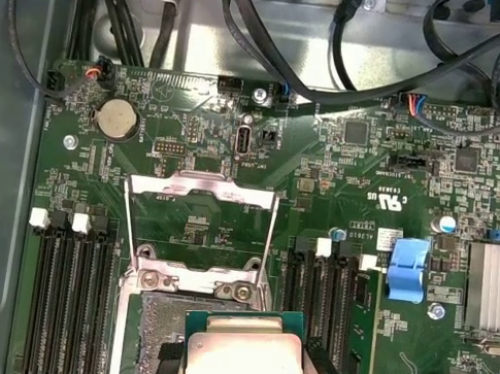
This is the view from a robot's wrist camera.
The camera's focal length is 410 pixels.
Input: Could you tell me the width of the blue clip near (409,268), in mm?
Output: 17 millimetres
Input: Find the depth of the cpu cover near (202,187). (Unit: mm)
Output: 206 millimetres
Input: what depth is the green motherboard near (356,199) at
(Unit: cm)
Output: 21 centimetres
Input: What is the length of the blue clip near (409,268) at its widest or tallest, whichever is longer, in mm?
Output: 31 millimetres
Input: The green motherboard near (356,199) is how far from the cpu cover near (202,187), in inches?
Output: 3 inches
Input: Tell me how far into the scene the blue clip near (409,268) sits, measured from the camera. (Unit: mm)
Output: 201 millimetres
